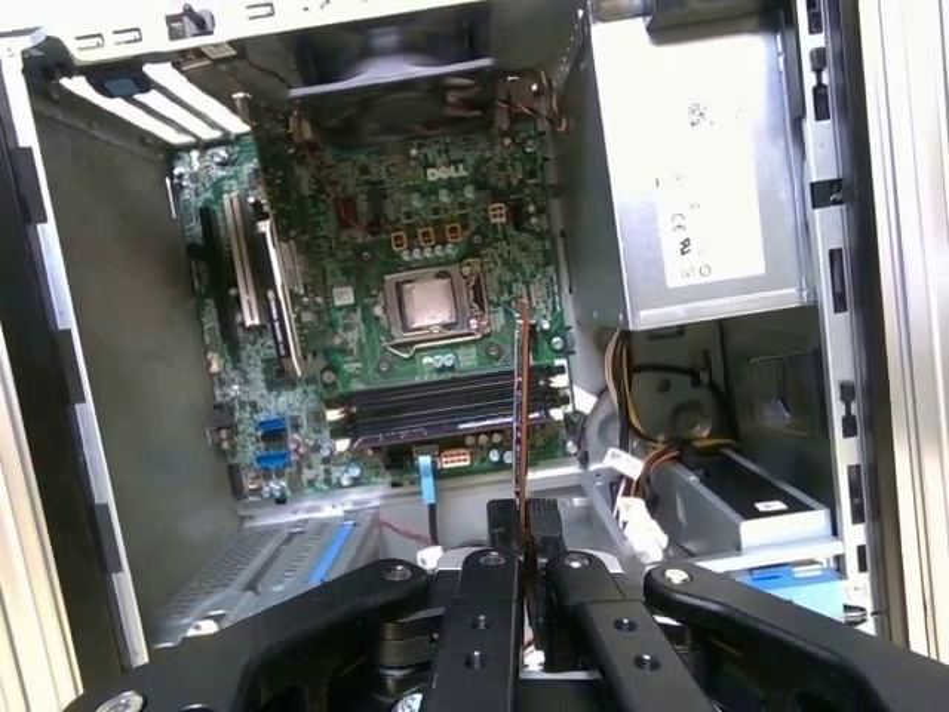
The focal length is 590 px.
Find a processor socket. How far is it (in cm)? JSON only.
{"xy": [433, 303], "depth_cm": 39.1}
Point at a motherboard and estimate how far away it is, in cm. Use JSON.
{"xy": [361, 275], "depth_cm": 39.5}
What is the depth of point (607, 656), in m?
0.082
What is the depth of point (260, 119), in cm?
33.2
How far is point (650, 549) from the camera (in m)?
0.280
